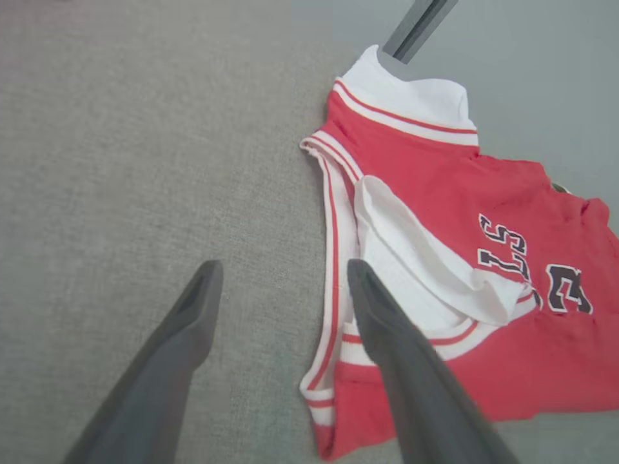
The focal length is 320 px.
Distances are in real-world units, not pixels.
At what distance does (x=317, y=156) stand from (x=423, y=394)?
0.551ft

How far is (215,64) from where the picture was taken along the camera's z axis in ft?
0.695

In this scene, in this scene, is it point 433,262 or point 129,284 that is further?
point 433,262

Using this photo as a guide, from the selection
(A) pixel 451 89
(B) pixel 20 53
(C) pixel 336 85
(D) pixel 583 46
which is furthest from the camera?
(D) pixel 583 46

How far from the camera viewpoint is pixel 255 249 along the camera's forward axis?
16.4cm

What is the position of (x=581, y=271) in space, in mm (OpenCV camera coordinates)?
(250, 37, 293)

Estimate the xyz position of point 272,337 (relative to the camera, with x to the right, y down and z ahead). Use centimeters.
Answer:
(-1.8, 5.1, 15.1)

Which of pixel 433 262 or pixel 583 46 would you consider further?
pixel 583 46

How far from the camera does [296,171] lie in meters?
0.199

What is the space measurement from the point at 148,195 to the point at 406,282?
14.9 cm

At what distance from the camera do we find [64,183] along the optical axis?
0.438 feet

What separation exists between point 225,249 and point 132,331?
0.055 m

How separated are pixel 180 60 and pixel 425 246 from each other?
19.2 cm

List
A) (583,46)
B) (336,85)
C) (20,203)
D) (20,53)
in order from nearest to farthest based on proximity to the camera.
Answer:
1. (20,203)
2. (20,53)
3. (336,85)
4. (583,46)

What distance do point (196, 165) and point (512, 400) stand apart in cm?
23.2

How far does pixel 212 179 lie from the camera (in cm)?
16.8

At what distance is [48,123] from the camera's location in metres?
0.141

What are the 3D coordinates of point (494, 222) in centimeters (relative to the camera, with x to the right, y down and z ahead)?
(14.9, -0.7, 26.0)

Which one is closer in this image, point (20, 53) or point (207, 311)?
point (207, 311)

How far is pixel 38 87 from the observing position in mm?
147

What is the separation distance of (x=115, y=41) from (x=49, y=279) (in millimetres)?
148

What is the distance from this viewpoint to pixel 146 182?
0.495 feet

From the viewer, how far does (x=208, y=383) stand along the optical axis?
0.428 feet
